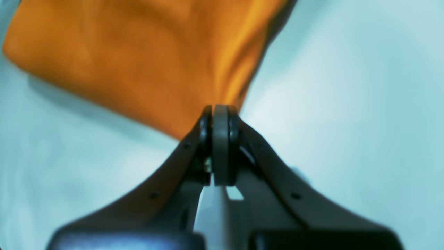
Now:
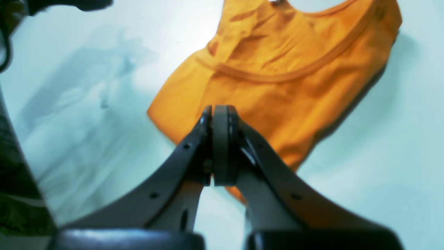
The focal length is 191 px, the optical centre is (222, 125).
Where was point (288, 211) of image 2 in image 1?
on the gripper
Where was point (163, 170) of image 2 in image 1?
on the gripper
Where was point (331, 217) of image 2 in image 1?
on the gripper
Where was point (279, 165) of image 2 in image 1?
on the gripper
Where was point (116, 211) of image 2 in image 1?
on the gripper
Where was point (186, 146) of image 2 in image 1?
on the gripper
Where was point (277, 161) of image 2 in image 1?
on the gripper
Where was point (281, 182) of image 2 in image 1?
on the gripper
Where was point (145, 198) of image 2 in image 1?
on the gripper
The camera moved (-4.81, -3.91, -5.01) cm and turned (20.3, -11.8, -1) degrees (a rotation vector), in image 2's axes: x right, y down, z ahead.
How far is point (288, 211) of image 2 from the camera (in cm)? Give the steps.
Same point in image 1: it moves with the camera, so can't triangulate
Depth ~ 5.3 cm
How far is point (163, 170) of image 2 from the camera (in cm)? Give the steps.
Same point in image 1: it moves with the camera, so can't triangulate
Depth ~ 6.9 cm
